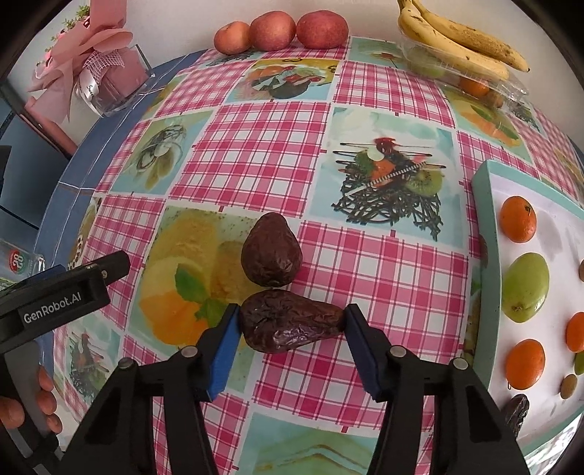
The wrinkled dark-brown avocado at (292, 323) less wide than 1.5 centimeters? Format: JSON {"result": false}
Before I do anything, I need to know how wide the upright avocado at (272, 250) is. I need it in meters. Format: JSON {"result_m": 0.034}
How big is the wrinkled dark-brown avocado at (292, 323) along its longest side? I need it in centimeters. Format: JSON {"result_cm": 5.0}
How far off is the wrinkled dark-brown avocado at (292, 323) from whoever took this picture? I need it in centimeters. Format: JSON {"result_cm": 10.5}
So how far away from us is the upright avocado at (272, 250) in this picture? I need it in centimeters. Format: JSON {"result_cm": 11.8}
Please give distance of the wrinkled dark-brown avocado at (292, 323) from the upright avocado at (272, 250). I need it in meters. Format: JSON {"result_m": 0.039}
